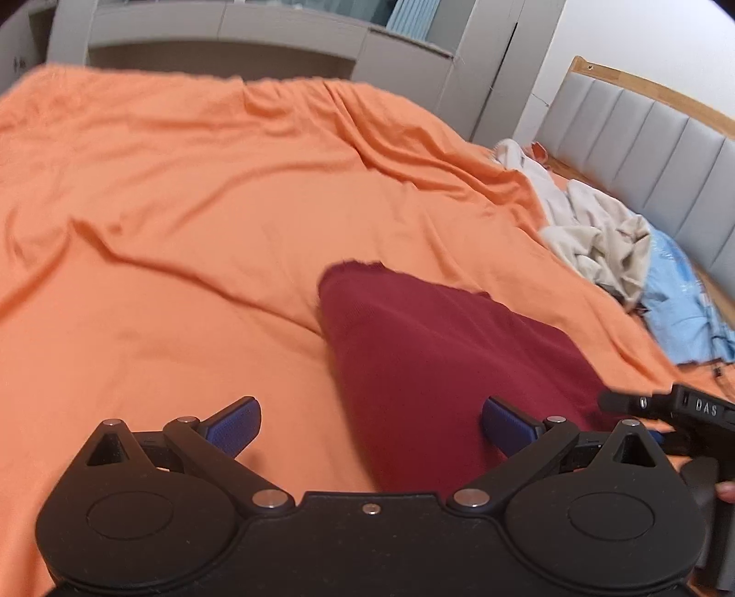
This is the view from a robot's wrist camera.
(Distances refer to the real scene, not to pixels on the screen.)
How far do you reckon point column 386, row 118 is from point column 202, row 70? 1.289 m.
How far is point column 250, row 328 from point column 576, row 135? 1.403 m.
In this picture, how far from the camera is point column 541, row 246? 0.552 m.
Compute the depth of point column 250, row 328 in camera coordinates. 0.247 m.
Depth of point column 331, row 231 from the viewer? 0.395 m.
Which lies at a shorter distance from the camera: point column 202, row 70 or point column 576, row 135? Point column 576, row 135.
